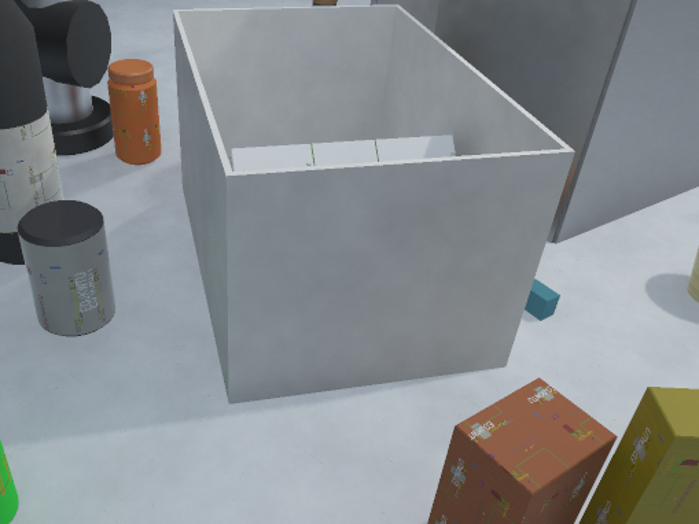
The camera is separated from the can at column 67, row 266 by 58.4cm.
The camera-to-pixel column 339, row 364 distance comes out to 59.5cm.
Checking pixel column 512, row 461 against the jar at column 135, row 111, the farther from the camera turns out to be the jar at column 135, row 111.
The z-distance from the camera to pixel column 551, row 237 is 84.4cm.
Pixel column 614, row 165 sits 83.1cm from the camera.
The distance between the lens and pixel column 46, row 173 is 68.3cm.
